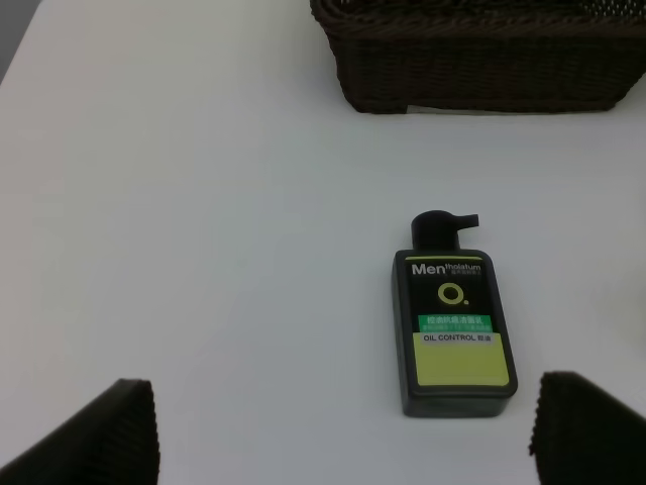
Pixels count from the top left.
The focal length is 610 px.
How far from the camera would you say the spot at pixel (97,31) is?
=> ~607 millimetres
Let me know the depth of the spot at pixel (163,385).
=> ~397 millimetres
Camera distance of the spot at pixel (162,361)?
=> ~407 millimetres
